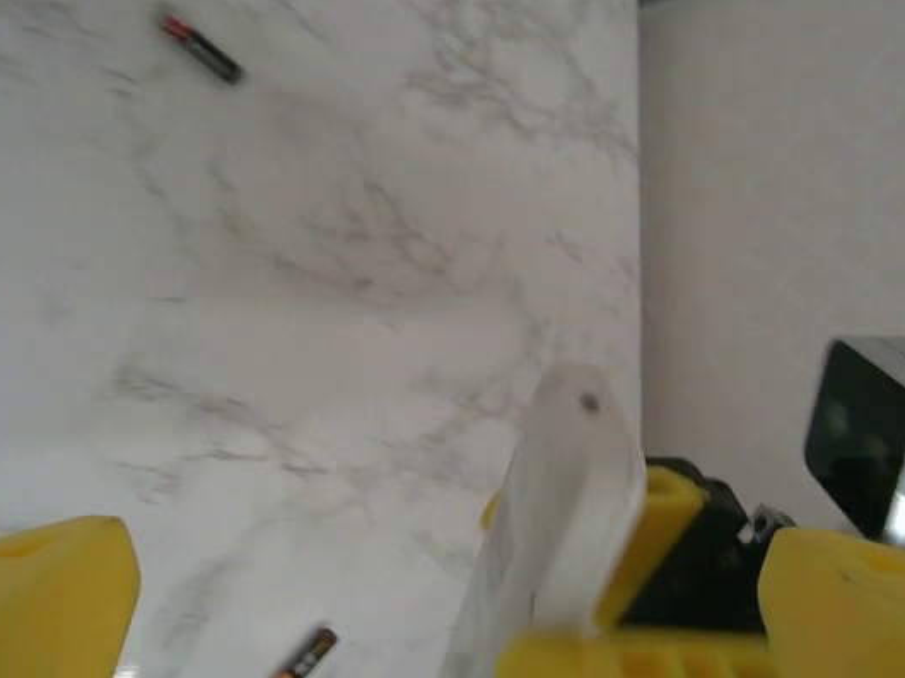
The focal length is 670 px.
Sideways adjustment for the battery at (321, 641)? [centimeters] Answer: Roughly 6.7 centimeters left.
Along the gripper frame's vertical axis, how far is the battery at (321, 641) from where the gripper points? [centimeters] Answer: You'd move 23.2 centimeters down.
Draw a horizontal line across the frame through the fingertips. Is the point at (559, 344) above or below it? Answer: In the frame, the point at (559, 344) is above the fingertips.
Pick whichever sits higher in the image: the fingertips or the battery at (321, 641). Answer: In the image, the fingertips appear higher than the battery at (321, 641).
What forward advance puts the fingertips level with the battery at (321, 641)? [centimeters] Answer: 15.8 centimeters or so.
